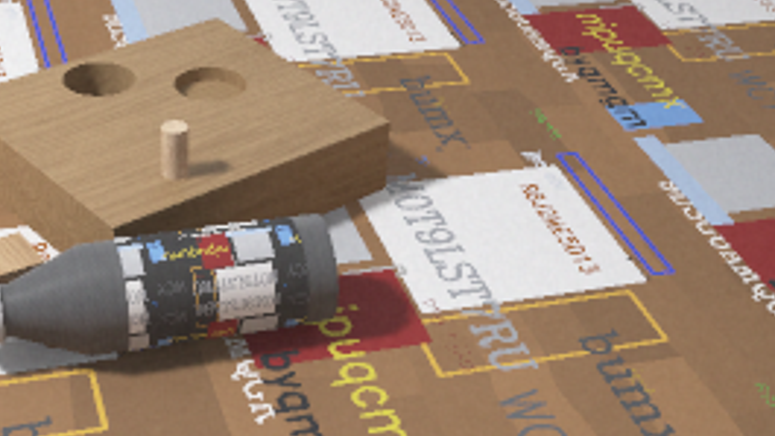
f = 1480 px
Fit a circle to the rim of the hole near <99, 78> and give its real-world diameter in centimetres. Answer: 4.2 centimeters
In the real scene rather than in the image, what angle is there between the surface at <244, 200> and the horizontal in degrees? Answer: 90 deg
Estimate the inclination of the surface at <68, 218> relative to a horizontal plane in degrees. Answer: 90 deg
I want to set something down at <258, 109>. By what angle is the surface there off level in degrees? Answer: 1 deg
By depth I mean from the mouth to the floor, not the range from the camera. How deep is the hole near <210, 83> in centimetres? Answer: 0.9 centimeters
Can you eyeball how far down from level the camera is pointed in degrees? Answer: 33 deg
